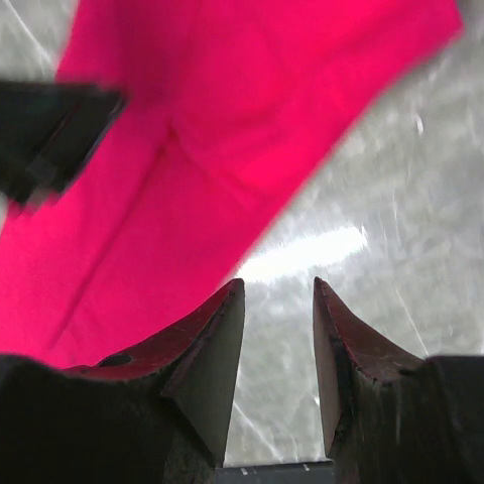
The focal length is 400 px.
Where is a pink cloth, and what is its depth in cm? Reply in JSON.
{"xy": [244, 88], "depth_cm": 28.7}
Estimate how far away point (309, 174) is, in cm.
30.0
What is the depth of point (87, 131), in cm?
24.4
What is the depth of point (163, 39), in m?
0.29
